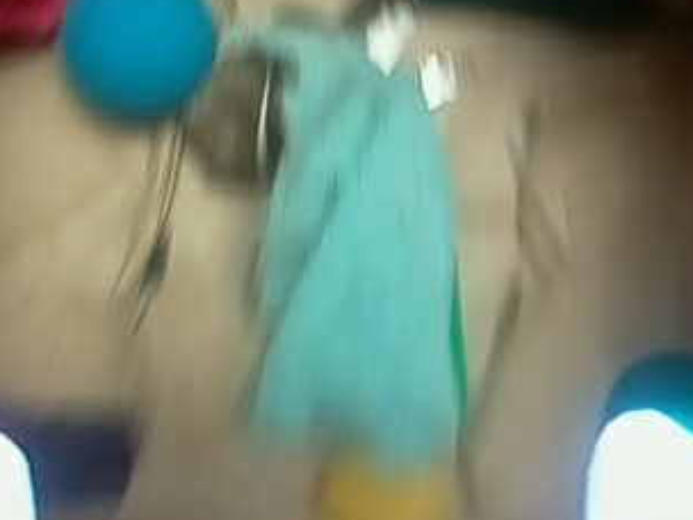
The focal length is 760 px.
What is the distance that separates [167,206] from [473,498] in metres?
0.12

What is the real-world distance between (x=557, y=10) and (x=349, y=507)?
0.15m

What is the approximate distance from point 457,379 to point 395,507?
35mm

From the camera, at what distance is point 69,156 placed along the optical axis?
0.665 feet

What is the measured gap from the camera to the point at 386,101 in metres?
0.20

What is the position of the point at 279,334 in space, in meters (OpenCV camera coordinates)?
(-0.017, 0.019, 0.196)

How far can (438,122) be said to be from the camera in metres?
0.20

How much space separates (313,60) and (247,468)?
4.43 inches

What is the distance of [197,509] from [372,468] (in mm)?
52

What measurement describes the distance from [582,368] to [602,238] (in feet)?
0.13

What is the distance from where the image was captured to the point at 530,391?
8.90 inches

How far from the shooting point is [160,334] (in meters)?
0.21

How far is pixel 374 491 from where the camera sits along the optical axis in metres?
0.20

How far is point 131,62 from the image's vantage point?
171 mm

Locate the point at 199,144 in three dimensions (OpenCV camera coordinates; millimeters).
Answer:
(-39, -30, 198)

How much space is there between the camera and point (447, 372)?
0.649 feet

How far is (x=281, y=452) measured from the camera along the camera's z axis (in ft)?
0.70

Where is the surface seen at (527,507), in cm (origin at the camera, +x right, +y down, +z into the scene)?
(5.2, 7.1, 22.7)
